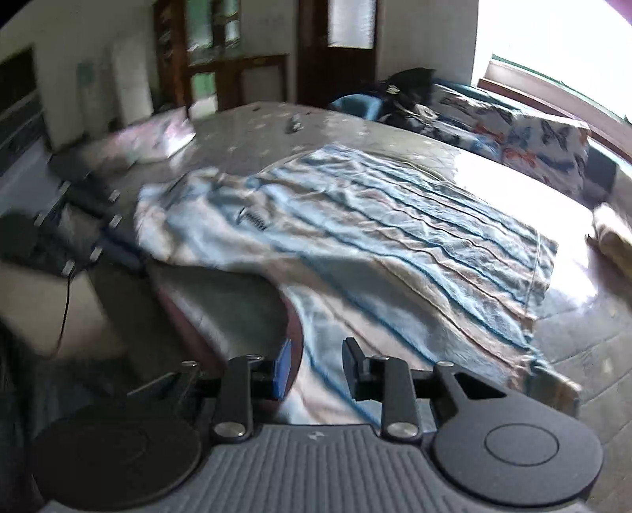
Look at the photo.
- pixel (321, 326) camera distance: 0.241 m
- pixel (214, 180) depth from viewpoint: 0.431 m
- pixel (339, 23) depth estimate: 2.069 m
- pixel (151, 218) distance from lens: 0.333 m
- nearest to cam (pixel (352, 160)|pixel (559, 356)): pixel (559, 356)
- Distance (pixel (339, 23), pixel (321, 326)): 3.070 m
